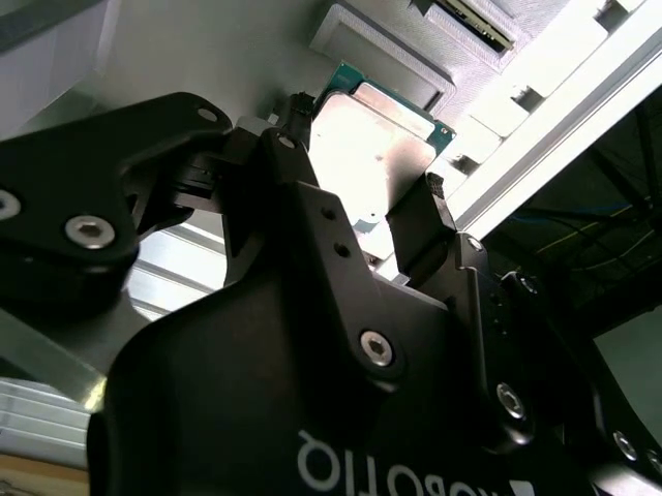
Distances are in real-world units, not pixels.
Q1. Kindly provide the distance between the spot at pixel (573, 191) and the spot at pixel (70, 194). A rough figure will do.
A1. 132cm

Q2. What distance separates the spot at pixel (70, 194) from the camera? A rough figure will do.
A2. 7cm

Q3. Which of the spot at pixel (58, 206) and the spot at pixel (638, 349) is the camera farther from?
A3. the spot at pixel (638, 349)

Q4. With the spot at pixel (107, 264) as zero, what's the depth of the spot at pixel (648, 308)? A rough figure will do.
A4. 98cm

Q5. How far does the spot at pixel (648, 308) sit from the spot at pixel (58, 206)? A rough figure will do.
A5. 132cm

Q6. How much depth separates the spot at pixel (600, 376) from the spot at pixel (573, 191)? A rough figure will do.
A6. 105cm

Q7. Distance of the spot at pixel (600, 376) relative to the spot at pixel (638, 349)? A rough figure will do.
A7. 124cm

